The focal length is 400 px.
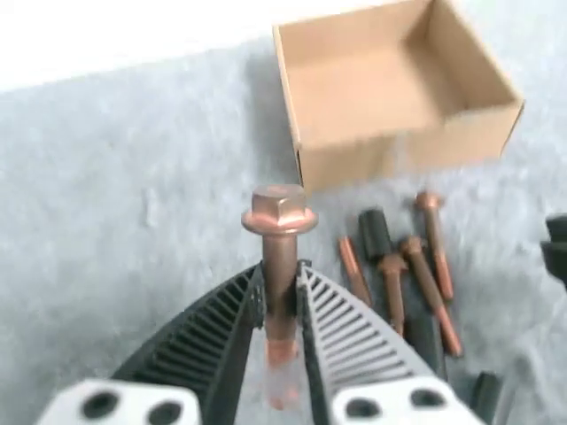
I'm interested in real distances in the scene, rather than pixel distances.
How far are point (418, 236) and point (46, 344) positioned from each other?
26.5 centimetres

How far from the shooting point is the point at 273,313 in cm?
12.7

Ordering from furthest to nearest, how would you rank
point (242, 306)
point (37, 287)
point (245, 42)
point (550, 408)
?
point (245, 42) → point (37, 287) → point (550, 408) → point (242, 306)

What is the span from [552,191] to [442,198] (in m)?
0.078

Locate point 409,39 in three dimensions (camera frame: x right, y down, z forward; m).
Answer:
(0.118, -0.163, 0.376)

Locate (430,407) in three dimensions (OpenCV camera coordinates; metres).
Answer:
(0.026, 0.035, 0.072)

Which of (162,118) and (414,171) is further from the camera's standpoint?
(162,118)

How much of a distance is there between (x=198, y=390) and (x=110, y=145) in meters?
0.348

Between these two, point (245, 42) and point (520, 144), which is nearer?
point (520, 144)

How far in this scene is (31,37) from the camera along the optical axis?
1.287ft

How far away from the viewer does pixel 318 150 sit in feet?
0.874

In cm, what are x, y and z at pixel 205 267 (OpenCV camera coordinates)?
(-5.6, 4.0, 28.9)

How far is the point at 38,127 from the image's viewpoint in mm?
410

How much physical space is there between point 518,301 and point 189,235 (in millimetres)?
229

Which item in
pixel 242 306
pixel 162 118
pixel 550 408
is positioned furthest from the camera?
pixel 162 118

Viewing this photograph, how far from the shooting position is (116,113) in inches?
16.02

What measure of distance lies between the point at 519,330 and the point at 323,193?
15.5 centimetres

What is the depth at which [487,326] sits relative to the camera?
241 mm

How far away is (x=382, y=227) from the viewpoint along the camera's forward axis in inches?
10.82

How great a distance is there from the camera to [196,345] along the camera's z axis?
9.3 cm

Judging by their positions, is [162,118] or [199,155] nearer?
[199,155]

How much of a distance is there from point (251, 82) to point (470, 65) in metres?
0.204

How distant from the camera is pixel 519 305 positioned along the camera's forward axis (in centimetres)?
24.5
